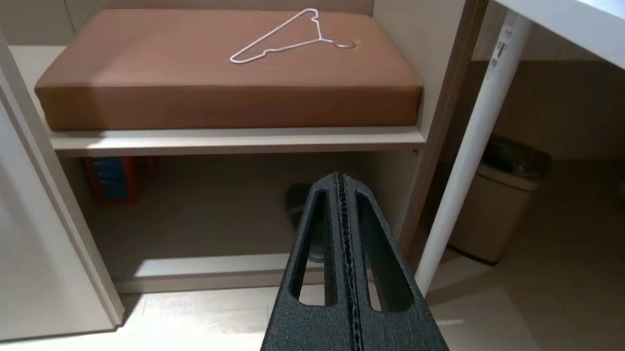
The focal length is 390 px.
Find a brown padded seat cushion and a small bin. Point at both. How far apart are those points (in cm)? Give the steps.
Brown padded seat cushion: at (144, 75), depth ≈ 68.6 cm
Small bin: at (513, 167), depth ≈ 90.9 cm
Offset across the image ≈ 78.2 cm
Depth offset = 90.9 - 68.6 = 22.3 cm
Total distance = √(offset across the image² + depth offset²) = √(78.2² + 22.3²) = 81.3 cm
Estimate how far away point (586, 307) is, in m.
0.98
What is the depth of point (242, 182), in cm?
117.5
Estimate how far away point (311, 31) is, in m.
0.90
